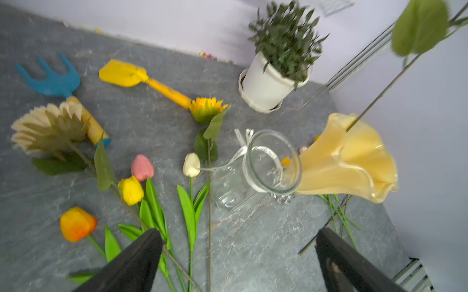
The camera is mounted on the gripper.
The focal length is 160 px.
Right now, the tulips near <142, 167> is 26.1 centimetres from the gripper tips.
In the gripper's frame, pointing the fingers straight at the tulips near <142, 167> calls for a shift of 16.8 centimetres to the left and 7.9 centimetres down.
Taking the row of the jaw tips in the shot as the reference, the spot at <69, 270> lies below it.
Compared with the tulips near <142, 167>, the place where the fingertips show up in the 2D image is lower.
